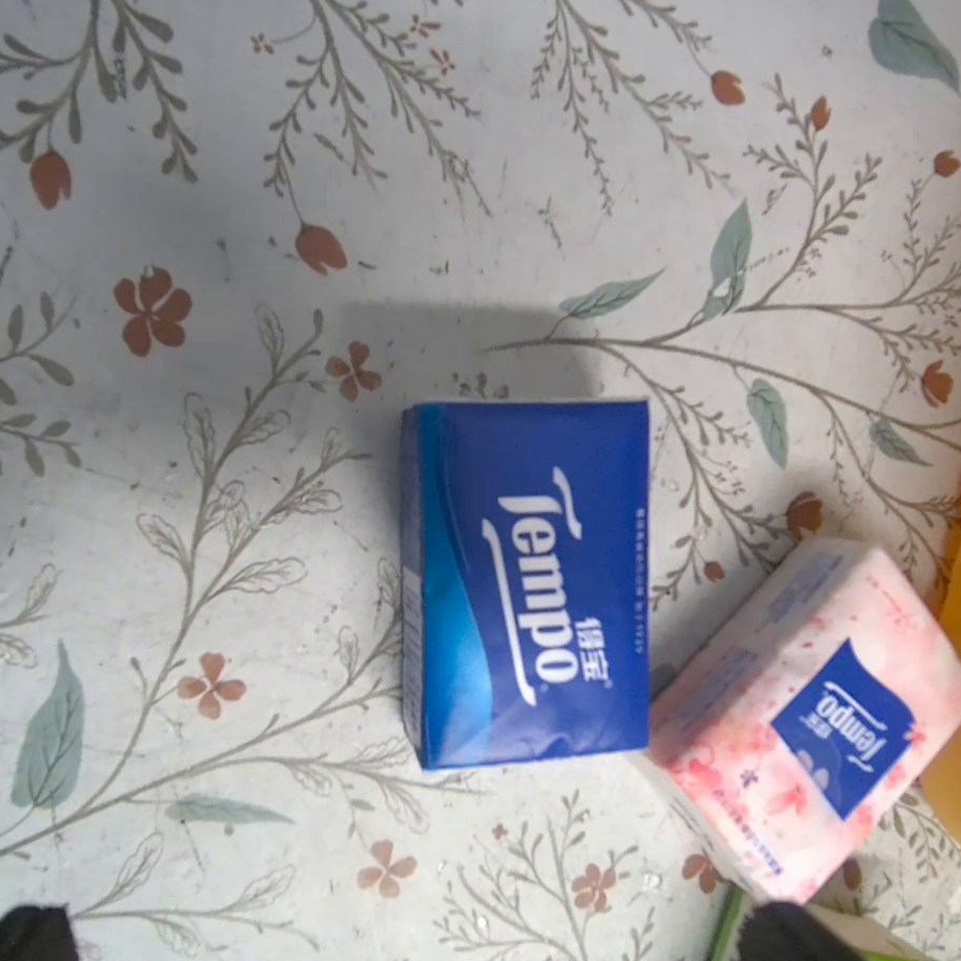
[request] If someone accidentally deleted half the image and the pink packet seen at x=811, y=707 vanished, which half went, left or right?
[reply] Right.
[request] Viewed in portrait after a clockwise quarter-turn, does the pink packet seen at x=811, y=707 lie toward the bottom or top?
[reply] Bottom.
